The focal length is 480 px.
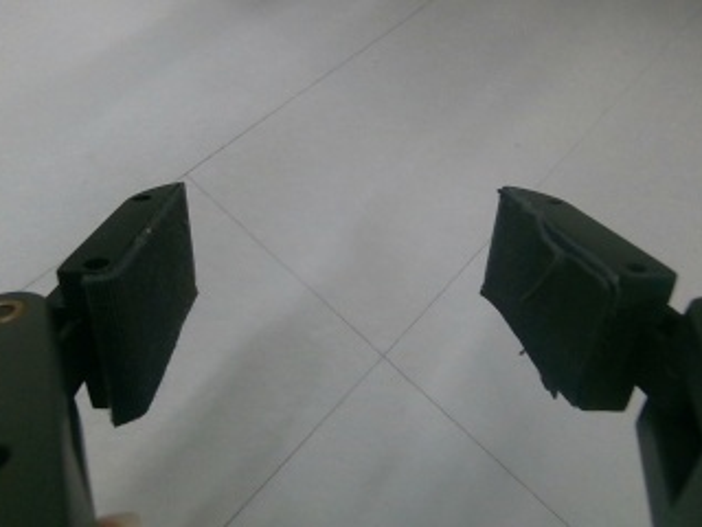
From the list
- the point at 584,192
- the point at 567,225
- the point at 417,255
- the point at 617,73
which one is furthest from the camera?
the point at 617,73

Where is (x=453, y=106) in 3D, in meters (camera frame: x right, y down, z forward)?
(0.040, -0.062, 0.192)

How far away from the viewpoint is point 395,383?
0.138 m

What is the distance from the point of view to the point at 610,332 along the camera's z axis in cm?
8.0

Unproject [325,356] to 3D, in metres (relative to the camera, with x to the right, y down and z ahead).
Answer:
(-0.008, 0.027, 0.139)

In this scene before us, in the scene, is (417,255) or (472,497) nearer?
(472,497)

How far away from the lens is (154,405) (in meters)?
0.126

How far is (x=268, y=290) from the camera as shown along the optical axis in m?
0.146

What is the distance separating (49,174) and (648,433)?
0.179 meters

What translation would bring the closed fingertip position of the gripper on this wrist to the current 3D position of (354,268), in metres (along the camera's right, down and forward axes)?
(0.006, 0.006, 0.046)

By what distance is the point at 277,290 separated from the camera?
0.480 ft

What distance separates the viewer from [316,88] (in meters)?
0.188

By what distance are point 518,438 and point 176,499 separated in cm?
9.3

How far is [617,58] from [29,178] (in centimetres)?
24.1

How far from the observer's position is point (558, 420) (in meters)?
0.140

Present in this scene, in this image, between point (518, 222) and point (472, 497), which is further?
point (472, 497)

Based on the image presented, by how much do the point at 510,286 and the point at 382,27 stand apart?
5.97 inches

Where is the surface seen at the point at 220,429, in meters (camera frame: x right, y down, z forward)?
(-0.035, 0.045, 0.126)

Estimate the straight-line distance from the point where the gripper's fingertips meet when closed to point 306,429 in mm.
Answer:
54

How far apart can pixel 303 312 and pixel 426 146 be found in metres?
0.081

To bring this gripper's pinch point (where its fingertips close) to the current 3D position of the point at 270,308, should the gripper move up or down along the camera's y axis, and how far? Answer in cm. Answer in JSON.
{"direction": "down", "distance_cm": 1.8}

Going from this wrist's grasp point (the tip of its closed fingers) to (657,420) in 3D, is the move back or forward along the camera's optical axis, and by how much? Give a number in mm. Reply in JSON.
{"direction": "back", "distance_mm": 32}

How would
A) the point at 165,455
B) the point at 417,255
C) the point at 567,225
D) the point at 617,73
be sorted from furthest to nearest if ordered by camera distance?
the point at 617,73 → the point at 417,255 → the point at 165,455 → the point at 567,225

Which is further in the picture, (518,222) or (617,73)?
(617,73)

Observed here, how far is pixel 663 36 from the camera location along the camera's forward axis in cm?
22.6

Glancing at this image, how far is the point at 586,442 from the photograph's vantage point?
0.453 feet

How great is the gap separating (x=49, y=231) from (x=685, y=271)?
8.30 inches
